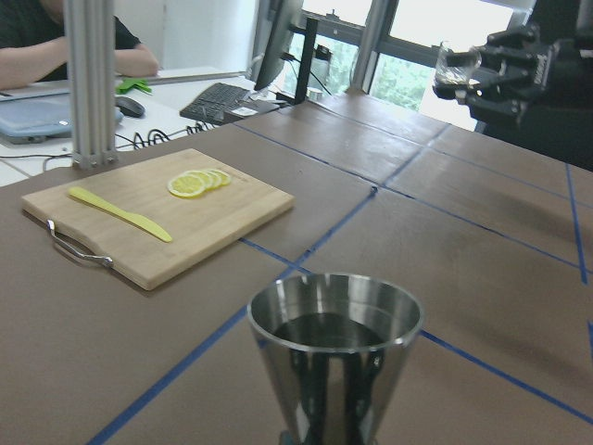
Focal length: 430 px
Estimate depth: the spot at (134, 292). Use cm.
48.8
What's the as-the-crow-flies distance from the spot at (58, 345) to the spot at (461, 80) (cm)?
52.9
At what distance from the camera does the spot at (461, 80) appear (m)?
0.524
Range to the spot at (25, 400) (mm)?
354
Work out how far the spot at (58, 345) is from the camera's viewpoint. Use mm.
407
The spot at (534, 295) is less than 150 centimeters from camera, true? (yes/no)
Yes.
